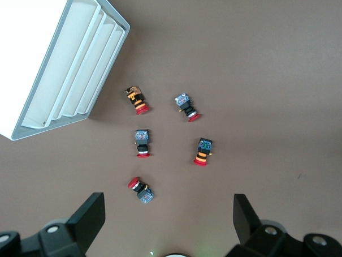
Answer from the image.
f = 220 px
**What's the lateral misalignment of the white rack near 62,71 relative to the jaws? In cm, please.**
20.3 cm to the left.

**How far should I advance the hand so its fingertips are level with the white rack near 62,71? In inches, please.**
Around 9.3 in.

